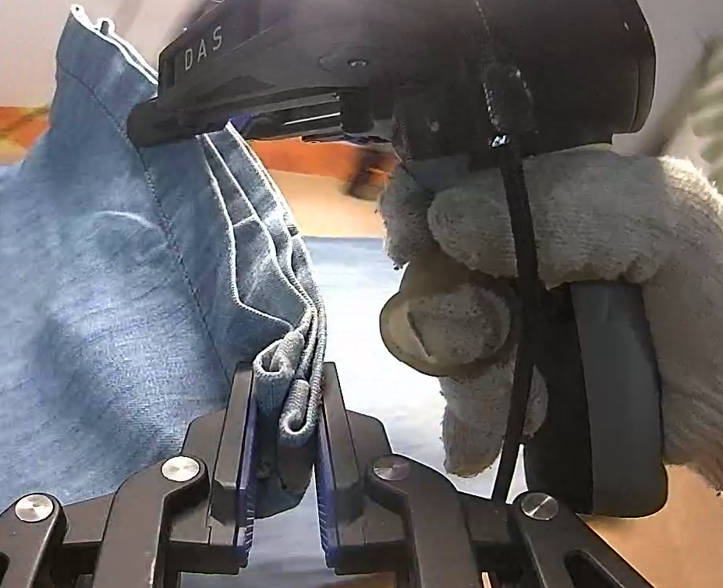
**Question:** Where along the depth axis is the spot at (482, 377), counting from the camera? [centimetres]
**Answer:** 11.4cm

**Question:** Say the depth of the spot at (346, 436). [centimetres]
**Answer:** 9.3cm

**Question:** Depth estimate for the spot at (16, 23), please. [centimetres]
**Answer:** 29.0cm

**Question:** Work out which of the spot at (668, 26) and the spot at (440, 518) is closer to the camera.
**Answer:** the spot at (440, 518)

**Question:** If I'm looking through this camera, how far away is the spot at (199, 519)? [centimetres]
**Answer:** 7.0cm

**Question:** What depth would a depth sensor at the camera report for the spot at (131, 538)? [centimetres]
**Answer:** 5.9cm

